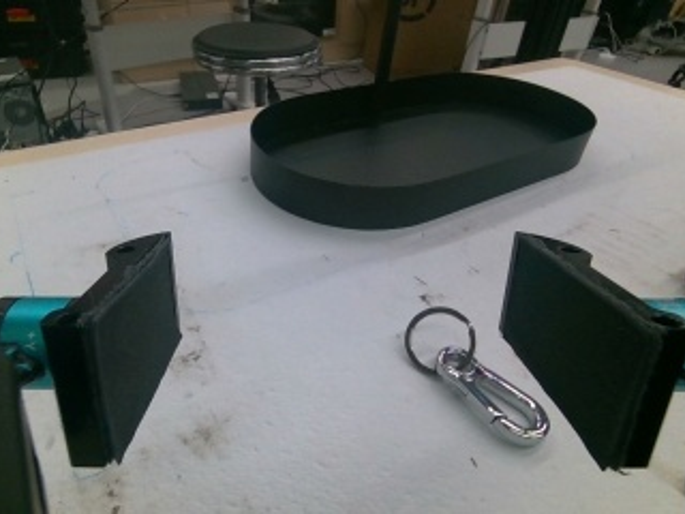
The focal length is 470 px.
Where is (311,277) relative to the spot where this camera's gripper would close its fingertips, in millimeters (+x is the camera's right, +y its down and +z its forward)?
(-16, 3, 132)

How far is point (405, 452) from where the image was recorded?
0.567 ft

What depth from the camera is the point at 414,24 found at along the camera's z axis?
2451 mm

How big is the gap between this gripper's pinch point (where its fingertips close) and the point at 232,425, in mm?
91

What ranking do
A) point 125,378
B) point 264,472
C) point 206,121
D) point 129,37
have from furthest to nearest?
point 129,37, point 206,121, point 264,472, point 125,378

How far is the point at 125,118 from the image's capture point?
6.269 feet

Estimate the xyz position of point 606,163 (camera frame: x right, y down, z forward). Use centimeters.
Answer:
(21.1, -7.5, 39.2)

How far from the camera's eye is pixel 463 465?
0.563 feet

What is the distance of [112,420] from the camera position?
6.8 centimetres

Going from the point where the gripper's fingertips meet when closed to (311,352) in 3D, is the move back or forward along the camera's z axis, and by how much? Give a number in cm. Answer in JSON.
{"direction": "forward", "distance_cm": 9.1}

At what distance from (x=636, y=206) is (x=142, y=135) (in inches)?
14.64

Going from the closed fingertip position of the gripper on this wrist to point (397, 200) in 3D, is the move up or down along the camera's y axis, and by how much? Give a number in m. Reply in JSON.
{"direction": "up", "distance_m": 0.041}

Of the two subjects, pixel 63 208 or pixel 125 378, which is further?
pixel 63 208

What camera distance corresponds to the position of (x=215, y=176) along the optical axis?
12.67 inches

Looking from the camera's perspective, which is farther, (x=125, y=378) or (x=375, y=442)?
(x=375, y=442)

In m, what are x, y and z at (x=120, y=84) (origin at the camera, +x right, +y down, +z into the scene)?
(-1.095, -0.853, 2.197)

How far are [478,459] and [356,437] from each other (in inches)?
1.76

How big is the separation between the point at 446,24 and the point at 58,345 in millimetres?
2777

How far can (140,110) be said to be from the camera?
1999 mm

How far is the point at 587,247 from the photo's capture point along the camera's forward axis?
293mm

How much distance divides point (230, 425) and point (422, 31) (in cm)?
266.5

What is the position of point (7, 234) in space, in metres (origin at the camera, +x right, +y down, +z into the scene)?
(-0.193, -0.013, 0.250)

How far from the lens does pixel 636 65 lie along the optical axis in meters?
3.06

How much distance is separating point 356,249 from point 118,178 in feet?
0.57

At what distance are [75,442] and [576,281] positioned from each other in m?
0.09

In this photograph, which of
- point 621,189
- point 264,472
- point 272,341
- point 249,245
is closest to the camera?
point 264,472

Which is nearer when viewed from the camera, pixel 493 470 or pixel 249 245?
pixel 493 470
